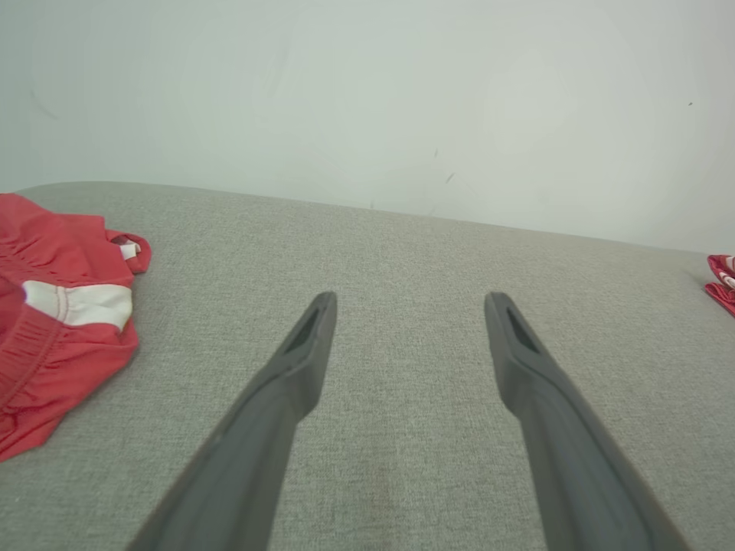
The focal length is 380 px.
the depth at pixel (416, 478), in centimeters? The camera is 18 centimeters from pixel (416, 478).
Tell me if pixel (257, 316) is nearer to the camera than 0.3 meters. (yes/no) Yes.
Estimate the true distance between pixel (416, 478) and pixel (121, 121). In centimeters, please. approx 57 centimeters
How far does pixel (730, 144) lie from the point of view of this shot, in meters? Looks like 0.57 meters.
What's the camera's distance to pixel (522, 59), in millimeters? Maybe 494 millimeters.
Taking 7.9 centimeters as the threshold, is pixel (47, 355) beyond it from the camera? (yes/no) Yes.
